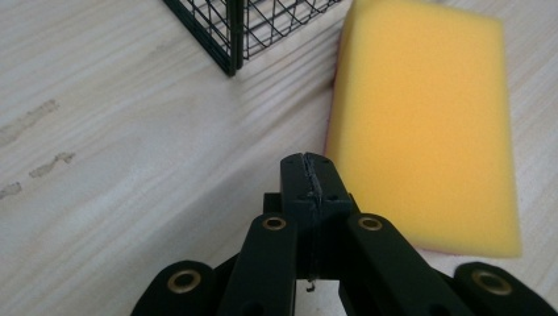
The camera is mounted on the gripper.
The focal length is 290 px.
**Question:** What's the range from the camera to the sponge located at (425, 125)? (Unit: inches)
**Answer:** 4.6 inches

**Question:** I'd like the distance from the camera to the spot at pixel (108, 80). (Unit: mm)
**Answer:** 136 millimetres

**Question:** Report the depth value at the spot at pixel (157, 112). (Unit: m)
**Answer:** 0.134 metres

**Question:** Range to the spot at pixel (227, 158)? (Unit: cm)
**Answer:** 13.2 centimetres

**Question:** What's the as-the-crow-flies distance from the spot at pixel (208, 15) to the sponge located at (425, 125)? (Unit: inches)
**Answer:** 4.7 inches

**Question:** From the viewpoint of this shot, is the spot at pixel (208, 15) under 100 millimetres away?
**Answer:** no

